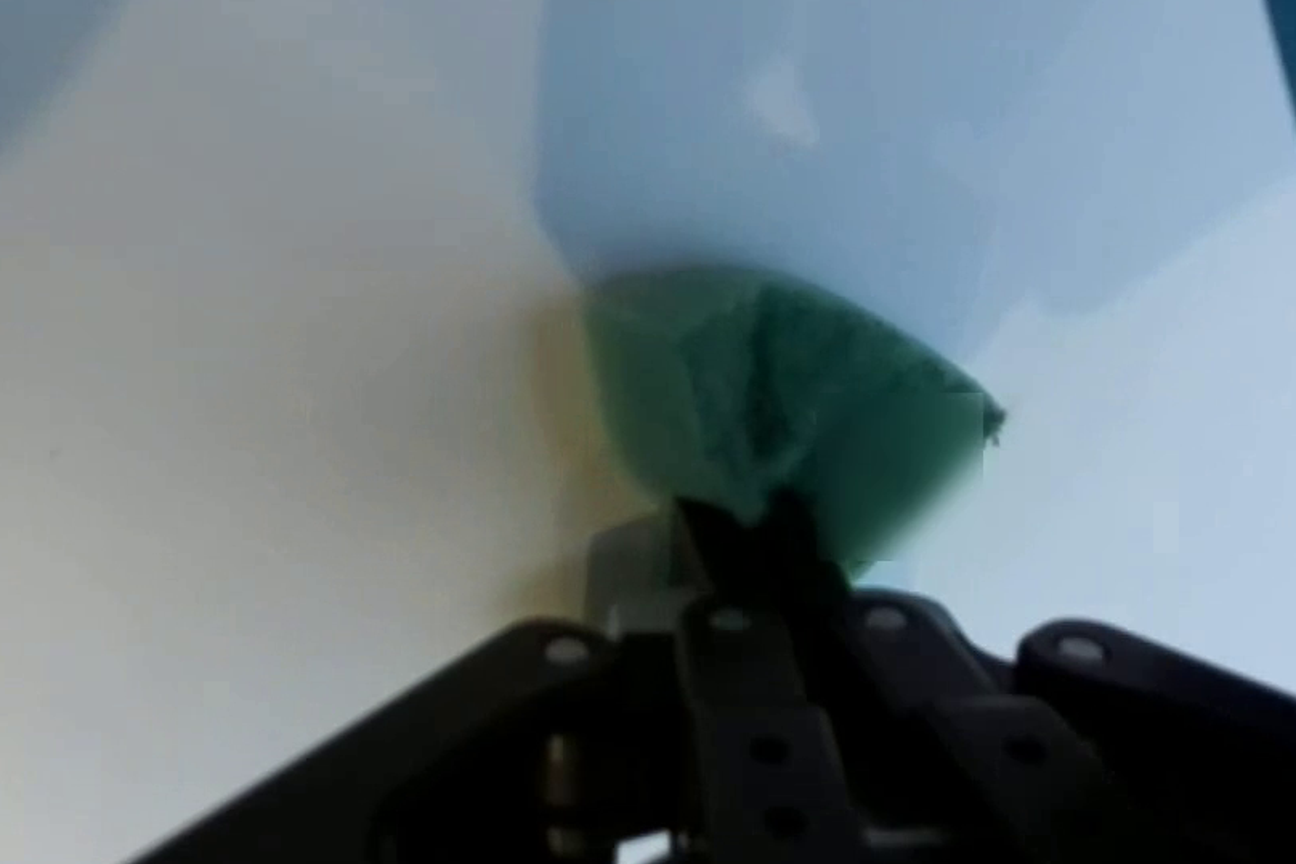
**Question:** Looking at the sponge seen at (866, 391), how wide is it, in inches? Tell me briefly.
**Answer:** The width of the sponge seen at (866, 391) is 1.3 inches.

**Question:** If I'm looking through this camera, how far away is the sponge seen at (866, 391), in inches? Tell me briefly.
**Answer:** The range from the camera to the sponge seen at (866, 391) is 6.2 inches.

**Question:** Report the longest visible dimension of the sponge seen at (866, 391). [inches] Tell me briefly.
**Answer:** The longest measurement of the sponge seen at (866, 391) is around 2.2 inches.

**Question:** Need depth of the white table seen at (159, 504) from the camera. [inches] Tell me briefly.
**Answer:** In this image, the depth of the white table seen at (159, 504) is roughly 6.5 inches.

